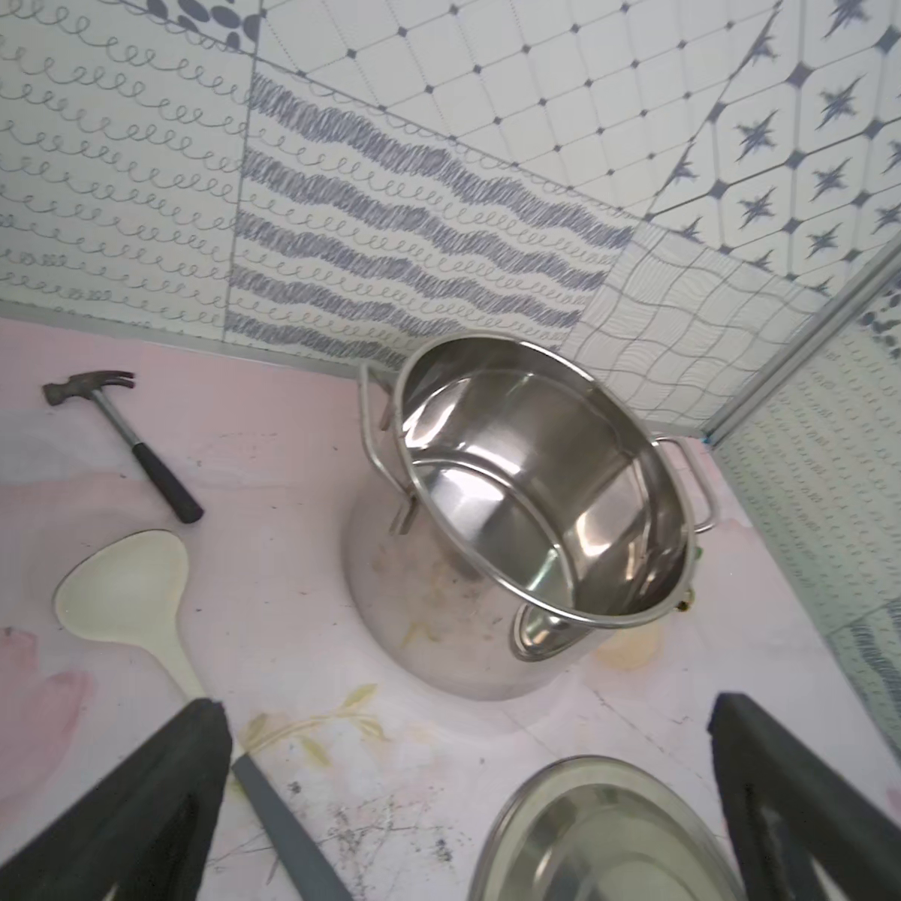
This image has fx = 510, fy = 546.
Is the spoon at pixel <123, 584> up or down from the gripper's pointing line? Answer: down
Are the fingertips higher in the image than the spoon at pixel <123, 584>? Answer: no
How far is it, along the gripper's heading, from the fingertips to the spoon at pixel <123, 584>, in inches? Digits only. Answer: 8.7
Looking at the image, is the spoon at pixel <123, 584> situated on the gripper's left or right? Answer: left
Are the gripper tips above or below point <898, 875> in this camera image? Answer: above
